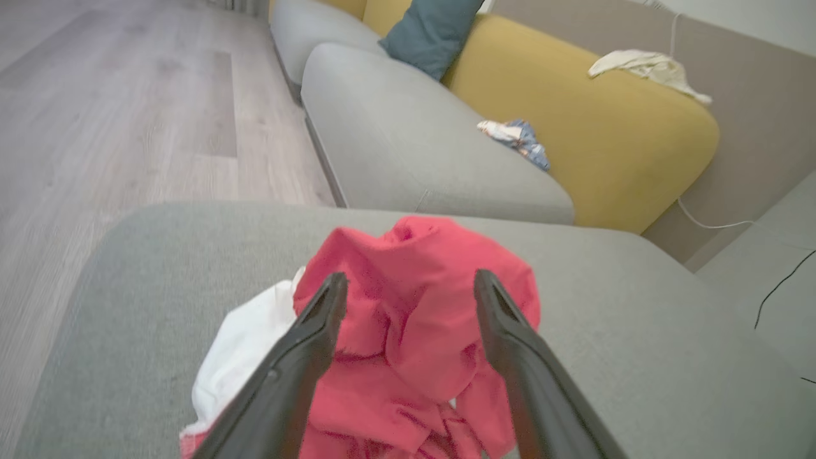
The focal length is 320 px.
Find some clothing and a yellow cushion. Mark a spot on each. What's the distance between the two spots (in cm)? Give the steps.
Clothing: at (653, 65), depth ~ 89.6 cm
Yellow cushion: at (627, 132), depth ~ 83.9 cm
Difference in the image plane ~ 24.9 cm
Depth difference = 89.6 - 83.9 = 5.7 cm
Straight-line distance = sqrt(difference in the image plane**2 + depth difference**2) = sqrt(24.9**2 + 5.7**2) = 25.5 cm
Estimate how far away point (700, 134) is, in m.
0.777
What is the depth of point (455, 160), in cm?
72.0
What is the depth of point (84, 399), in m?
0.187
